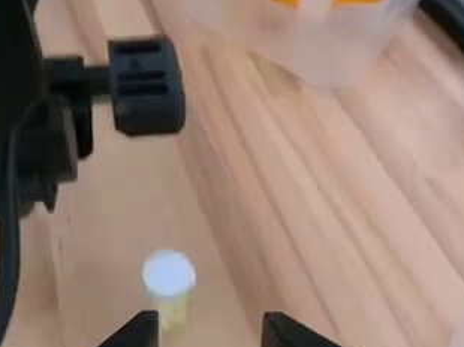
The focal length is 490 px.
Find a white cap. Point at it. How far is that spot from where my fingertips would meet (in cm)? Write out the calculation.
Where the fingertips would meet: at (219, 328), depth ≈ 10.9 cm
White cap: at (168, 268), depth ≈ 25.3 cm
Ahead = object depth − fingertip depth = 25.3 − 10.9 = 14.4 cm
Right of the fingertips ≈ -1.3 cm
Down from the fingertips ≈ -0.7 cm
Total distance = √(ahead² + right² + down²) = √(14.4² + (-1.3)² + (-0.7)²) = 14.5 cm
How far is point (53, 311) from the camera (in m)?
0.306
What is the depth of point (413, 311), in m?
0.303
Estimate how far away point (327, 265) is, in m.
0.320
